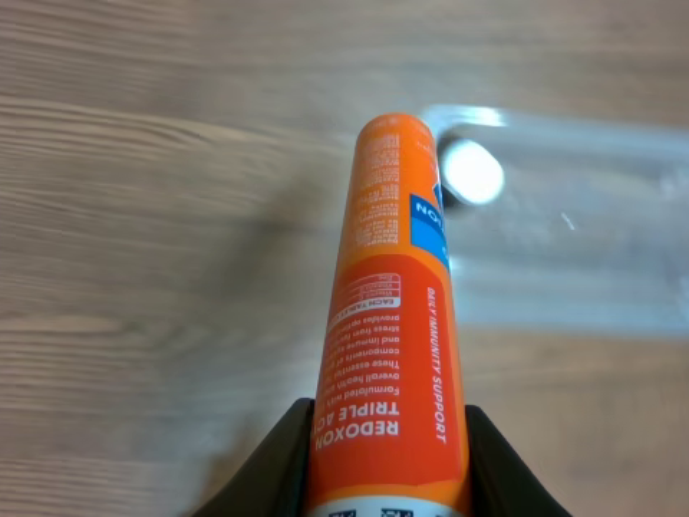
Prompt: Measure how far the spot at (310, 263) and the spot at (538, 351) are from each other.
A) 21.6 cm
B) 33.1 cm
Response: A)

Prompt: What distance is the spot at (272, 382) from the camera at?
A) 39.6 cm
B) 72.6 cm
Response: A)

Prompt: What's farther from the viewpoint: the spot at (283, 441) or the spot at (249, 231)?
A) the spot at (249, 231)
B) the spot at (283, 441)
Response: A)

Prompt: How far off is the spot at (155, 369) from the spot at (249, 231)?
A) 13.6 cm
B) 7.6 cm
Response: A)

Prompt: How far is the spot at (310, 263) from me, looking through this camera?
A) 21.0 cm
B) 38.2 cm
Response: B)

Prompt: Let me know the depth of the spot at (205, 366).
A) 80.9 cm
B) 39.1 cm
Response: B)

